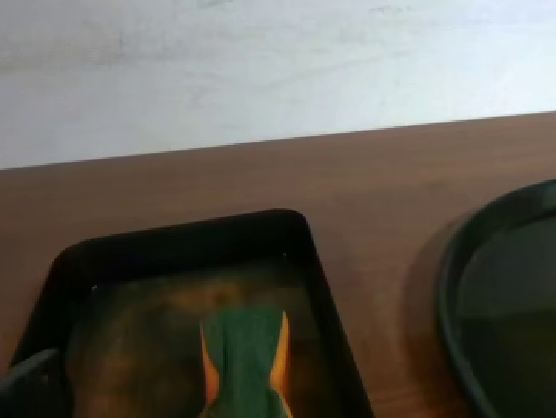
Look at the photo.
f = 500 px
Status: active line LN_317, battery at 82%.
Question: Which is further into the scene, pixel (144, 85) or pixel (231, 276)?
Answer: pixel (144, 85)

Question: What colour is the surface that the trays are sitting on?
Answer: The surface under the trays is brown.

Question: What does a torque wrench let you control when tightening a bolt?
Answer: How much torque is applied

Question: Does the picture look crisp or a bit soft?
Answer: A bit soft and blurry

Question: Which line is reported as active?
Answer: LN_317

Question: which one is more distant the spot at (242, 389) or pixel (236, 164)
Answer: pixel (236, 164)

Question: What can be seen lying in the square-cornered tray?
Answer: A green and orange cloth-like item

